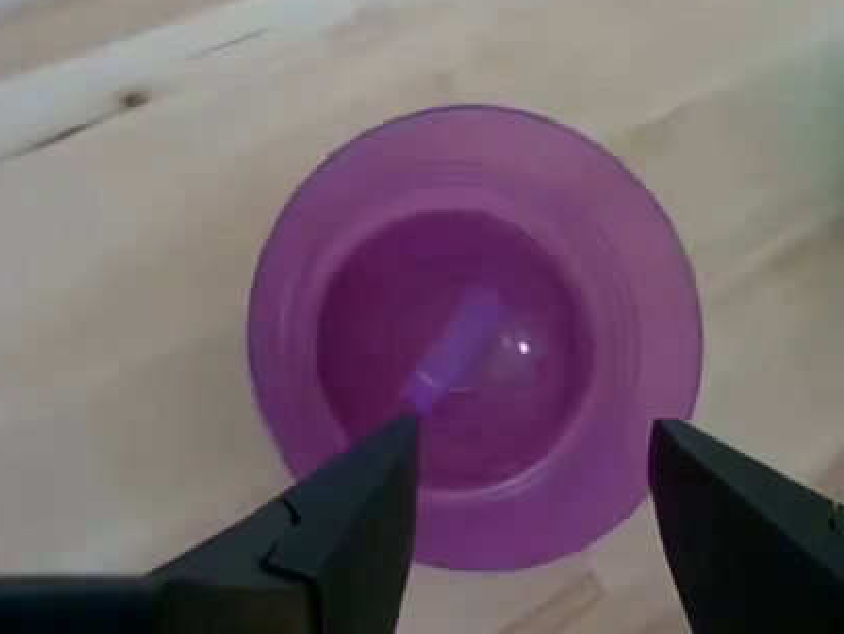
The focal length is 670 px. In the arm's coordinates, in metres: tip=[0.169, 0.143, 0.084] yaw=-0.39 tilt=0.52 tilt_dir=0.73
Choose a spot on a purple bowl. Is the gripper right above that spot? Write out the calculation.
Purple bowl: pixel (472, 330)
Spot straight below the gripper: (440, 432)
Gap right in the picture ≈ 0.010 m
Gap up in the picture ≈ 0.033 m
Picture right, in the arm's axes = (cos(yaw), sin(yaw)) = (cos(-0.39), sin(-0.39)) = (0.925, -0.380)
Picture up, in the arm's axes = (-sin(yaw), cos(yaw)) = (0.380, 0.925)
Move = gap right * picture right + gap up * picture up = 0.010 * (0.925, -0.380) + 0.033 * (0.380, 0.925) = (0.022, 0.027) m
New position = tip + move = (0.169, 0.143) + (0.022, 0.027) = (0.191, 0.170) m
Length of the move = sqrt(0.022^2 + 0.027^2) = 0.035 m
Lined up (within 0.02 m)? 0.035 >= 0.02, so no
